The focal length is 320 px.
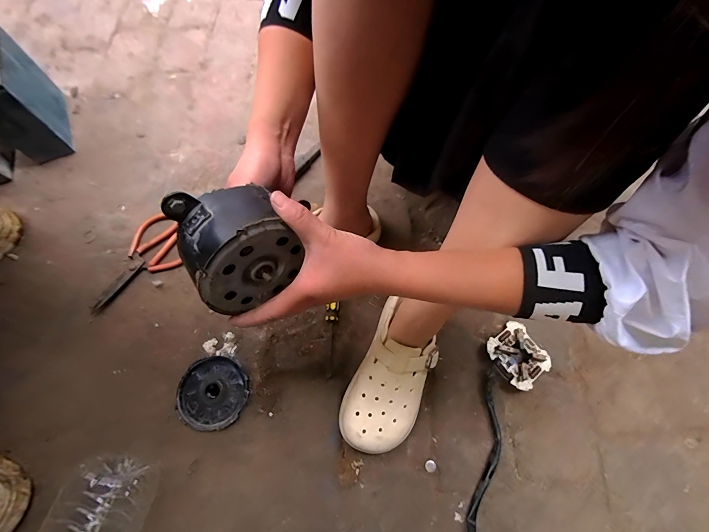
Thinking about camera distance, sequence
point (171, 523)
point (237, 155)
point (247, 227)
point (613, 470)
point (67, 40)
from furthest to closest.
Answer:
point (67, 40)
point (237, 155)
point (613, 470)
point (171, 523)
point (247, 227)

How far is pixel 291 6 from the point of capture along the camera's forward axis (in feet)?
1.068

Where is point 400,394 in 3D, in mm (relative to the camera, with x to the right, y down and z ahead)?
(64, 178, 440)

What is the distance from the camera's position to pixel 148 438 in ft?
1.508

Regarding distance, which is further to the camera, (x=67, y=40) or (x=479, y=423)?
(x=67, y=40)

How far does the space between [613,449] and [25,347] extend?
3.075 feet

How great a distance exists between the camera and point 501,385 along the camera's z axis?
1.645 feet

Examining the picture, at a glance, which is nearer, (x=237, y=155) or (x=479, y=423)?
(x=479, y=423)

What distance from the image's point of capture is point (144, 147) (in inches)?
25.37

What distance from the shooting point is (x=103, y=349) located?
51.1 cm

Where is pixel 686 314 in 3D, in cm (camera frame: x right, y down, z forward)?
(21.7, 3.1, 20.7)

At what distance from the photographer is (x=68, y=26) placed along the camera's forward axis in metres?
0.776

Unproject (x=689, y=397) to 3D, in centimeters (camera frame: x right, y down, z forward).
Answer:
(53.0, 20.9, 50.2)

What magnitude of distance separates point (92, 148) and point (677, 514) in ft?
3.757

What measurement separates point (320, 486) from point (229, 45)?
36.52 inches

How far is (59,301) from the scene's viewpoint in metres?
0.537

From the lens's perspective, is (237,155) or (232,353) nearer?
(232,353)

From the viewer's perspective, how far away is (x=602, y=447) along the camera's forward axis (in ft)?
1.529

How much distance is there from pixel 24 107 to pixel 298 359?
0.651m

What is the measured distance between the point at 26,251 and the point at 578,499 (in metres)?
0.985

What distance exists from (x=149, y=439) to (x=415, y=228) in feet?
1.789

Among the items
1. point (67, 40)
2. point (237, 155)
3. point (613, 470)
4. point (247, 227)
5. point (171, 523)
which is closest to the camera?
point (247, 227)

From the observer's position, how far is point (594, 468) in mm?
460
